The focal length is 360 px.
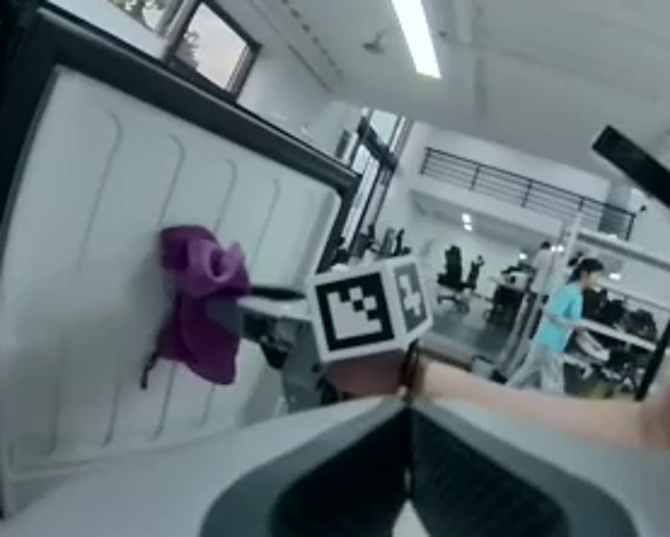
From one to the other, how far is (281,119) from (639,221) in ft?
13.98

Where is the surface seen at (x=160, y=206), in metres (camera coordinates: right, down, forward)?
(-0.141, -0.047, 0.286)

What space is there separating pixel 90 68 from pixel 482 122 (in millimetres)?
4046

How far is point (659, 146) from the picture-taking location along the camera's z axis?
239.2cm

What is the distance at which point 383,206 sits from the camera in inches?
171.03

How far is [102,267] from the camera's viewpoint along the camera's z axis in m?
0.27

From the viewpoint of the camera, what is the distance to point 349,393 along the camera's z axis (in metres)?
0.30

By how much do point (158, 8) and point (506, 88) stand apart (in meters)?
3.07

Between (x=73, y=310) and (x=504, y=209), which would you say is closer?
(x=73, y=310)

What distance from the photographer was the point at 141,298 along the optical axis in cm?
30.3

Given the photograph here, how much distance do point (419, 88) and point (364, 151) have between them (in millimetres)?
1009

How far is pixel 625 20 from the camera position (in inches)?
56.09

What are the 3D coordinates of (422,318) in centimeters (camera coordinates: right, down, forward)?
(6.9, 4.1, 29.0)

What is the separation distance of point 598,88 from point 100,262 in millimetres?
3268

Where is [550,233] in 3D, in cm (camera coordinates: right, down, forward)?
(240.3, -35.9, 363.9)

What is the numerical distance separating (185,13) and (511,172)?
12.099 ft

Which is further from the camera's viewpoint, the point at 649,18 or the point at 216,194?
the point at 649,18

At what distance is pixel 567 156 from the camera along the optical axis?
3.21m

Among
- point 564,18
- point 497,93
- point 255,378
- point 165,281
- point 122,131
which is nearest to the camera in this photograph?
point 122,131

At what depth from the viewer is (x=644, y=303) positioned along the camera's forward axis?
2.78 metres

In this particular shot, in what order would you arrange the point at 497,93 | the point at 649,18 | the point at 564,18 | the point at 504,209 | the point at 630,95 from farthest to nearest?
the point at 504,209 > the point at 497,93 > the point at 630,95 > the point at 564,18 > the point at 649,18

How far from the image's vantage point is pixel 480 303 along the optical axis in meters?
4.01

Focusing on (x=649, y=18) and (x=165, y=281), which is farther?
(x=649, y=18)
